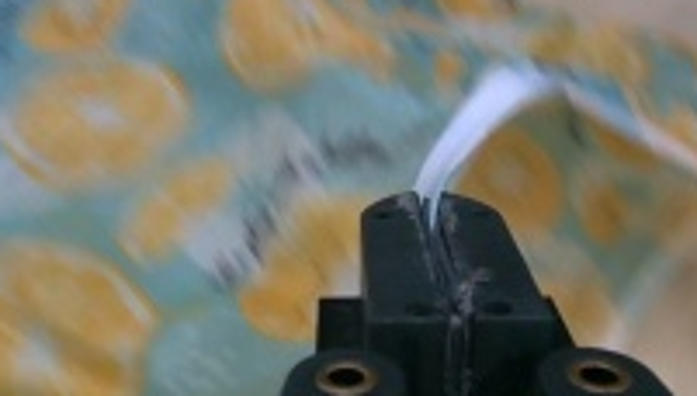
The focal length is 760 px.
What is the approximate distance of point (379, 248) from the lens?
0.320 feet

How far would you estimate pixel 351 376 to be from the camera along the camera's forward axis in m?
0.07

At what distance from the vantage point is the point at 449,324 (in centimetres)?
8.1

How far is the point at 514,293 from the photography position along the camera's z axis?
3.27 inches

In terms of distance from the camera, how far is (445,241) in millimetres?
101

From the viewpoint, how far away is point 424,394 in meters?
0.08

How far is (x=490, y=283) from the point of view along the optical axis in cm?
8.6

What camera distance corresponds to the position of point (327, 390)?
69mm
